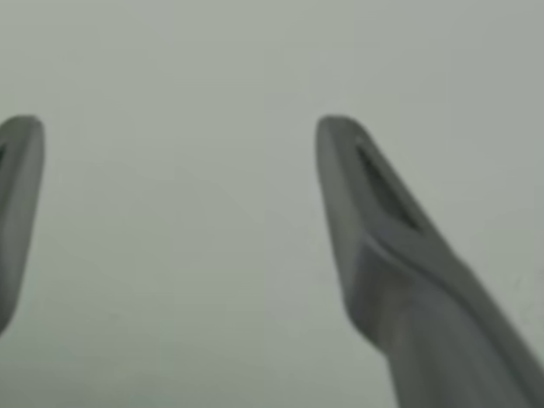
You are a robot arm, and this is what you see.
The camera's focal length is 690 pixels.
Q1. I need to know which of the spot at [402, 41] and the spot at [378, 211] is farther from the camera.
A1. The spot at [402, 41].

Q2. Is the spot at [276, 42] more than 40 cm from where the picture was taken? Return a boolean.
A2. True

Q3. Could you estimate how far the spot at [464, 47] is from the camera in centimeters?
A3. 52.8 cm.

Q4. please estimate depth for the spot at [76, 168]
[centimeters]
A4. 56.0 cm.

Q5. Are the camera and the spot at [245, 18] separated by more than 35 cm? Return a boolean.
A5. True

